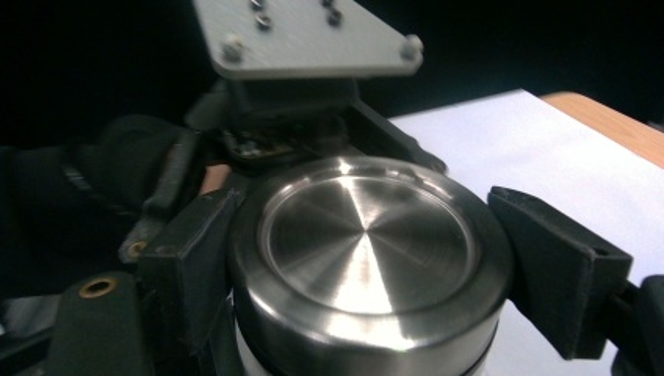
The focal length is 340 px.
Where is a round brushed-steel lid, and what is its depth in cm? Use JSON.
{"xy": [371, 256], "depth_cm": 7.7}
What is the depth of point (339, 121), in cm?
13.9
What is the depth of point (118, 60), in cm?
64.0
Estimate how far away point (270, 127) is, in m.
0.129
